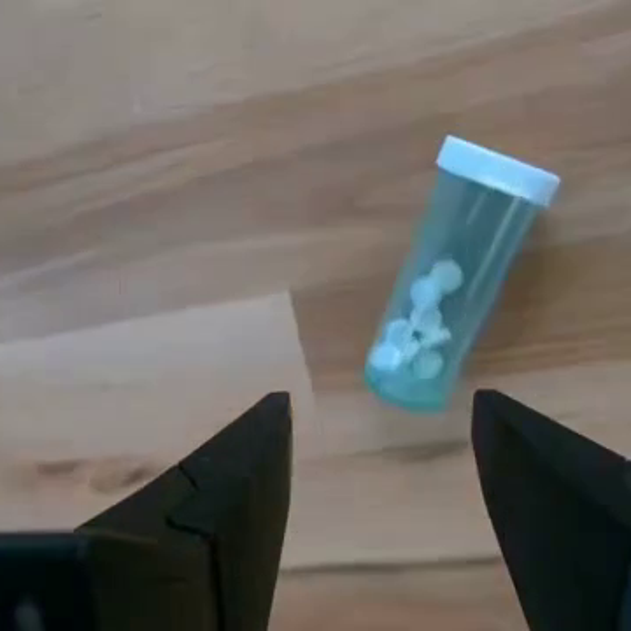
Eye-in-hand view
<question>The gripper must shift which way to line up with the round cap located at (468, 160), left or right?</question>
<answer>right</answer>
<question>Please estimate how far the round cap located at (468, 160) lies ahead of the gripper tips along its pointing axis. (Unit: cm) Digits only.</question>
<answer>2.6</answer>
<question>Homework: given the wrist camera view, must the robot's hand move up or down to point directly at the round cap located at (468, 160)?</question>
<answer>up</answer>
